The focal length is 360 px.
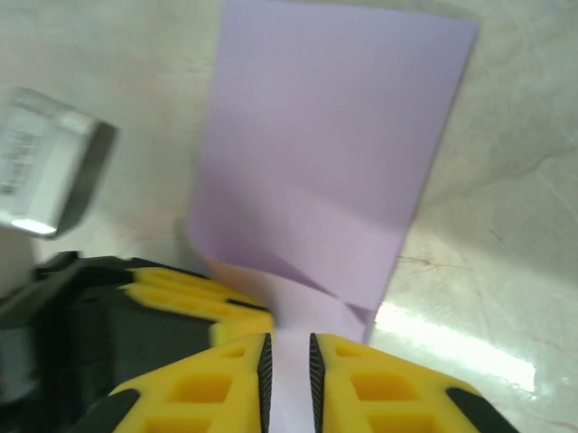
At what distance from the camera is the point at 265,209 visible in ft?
0.51

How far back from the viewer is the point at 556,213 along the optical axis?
0.10 m

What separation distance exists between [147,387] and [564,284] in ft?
0.38

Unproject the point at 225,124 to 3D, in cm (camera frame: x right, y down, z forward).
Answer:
(-2.6, -4.1, 15.7)

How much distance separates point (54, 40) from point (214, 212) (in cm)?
15.0

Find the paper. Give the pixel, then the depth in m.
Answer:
[333, 145], 0.133 m

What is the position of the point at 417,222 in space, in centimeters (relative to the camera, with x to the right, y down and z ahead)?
(4.6, 0.2, 12.3)

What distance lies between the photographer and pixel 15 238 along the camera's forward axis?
0.439 feet

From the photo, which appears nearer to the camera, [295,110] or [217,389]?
[217,389]

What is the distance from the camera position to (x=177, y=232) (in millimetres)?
188

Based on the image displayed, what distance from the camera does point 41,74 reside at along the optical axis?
22.2 cm

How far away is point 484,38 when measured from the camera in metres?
0.10

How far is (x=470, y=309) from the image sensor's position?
0.394ft

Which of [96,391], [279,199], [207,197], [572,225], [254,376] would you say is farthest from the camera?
[207,197]

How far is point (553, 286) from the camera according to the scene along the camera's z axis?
0.11m

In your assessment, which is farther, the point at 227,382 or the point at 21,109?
the point at 21,109

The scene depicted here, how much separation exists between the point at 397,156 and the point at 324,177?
2.9cm

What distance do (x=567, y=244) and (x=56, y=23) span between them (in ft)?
0.87
